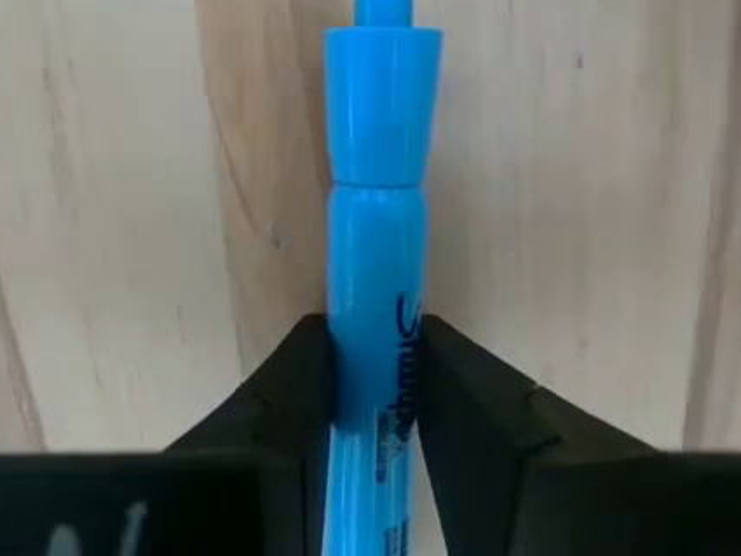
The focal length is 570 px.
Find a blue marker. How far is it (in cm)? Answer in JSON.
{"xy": [382, 53], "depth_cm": 8.0}
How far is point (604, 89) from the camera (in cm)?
10.1
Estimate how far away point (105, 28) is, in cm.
9.7
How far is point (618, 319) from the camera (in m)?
0.113
